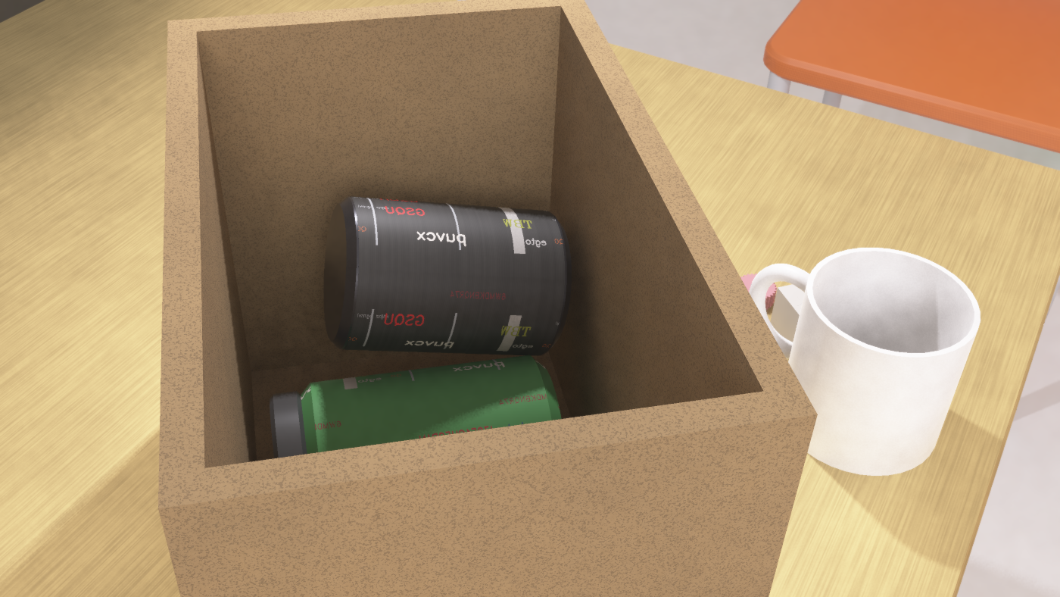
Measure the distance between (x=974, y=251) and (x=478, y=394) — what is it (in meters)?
0.415

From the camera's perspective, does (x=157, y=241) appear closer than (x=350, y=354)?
No

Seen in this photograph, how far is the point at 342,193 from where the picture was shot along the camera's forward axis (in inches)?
24.65

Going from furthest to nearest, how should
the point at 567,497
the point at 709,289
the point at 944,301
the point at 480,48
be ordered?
the point at 944,301
the point at 480,48
the point at 709,289
the point at 567,497

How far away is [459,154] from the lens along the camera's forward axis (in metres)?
0.627

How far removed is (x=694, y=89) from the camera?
3.164 feet

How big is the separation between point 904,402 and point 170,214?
0.378 metres

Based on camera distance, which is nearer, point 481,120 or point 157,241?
point 481,120

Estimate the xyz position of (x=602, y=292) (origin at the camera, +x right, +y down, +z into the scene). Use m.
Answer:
(0.035, -0.003, 0.569)

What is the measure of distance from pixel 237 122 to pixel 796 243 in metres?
0.398

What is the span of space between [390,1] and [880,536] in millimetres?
669

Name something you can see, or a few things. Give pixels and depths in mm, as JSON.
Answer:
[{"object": "mug", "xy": [868, 382], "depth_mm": 609}]

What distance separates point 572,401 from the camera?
662mm

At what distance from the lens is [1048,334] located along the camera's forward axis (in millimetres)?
1783

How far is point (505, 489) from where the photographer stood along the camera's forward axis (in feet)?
1.191

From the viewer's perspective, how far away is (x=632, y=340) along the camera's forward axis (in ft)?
1.726

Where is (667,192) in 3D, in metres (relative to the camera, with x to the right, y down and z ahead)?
(0.054, -0.041, 0.464)

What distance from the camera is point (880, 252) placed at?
0.659m
